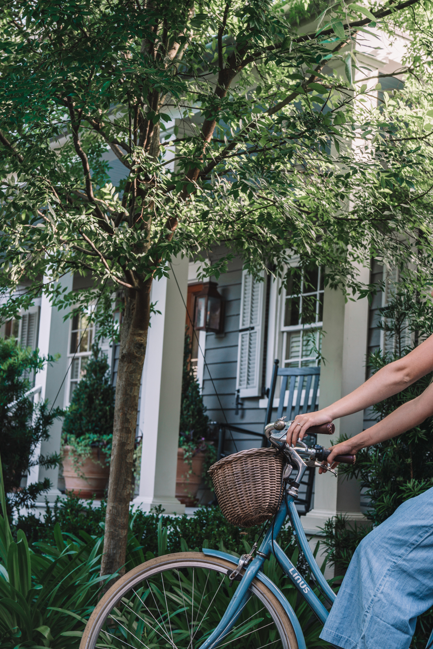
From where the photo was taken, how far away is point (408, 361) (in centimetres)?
204

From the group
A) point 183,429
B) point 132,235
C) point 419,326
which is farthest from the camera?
point 183,429

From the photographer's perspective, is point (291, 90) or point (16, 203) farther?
point (291, 90)

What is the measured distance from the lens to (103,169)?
472 centimetres

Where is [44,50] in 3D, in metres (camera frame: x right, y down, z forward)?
(-0.64, -1.02, 2.83)

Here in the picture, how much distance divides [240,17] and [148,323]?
4.87 ft

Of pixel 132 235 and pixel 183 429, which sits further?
pixel 183 429

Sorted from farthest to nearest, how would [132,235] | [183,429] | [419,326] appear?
[183,429], [419,326], [132,235]

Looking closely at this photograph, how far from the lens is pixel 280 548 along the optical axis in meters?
2.25

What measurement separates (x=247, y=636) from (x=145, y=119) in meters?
2.33

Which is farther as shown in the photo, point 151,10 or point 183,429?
point 183,429

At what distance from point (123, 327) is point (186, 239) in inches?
26.2

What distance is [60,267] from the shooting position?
356 centimetres

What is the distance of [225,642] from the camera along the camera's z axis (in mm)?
2386

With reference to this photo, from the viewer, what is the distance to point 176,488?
7.84 metres

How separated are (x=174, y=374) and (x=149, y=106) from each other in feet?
8.21

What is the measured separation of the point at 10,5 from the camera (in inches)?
119

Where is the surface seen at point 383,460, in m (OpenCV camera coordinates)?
(0.85, 0.69, 3.77)

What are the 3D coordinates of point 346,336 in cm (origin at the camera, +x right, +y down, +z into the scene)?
(81, 8, 464)

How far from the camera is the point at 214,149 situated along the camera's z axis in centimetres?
349

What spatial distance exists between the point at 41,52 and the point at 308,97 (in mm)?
1087

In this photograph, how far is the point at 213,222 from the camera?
11.7 ft

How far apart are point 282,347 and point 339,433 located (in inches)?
136
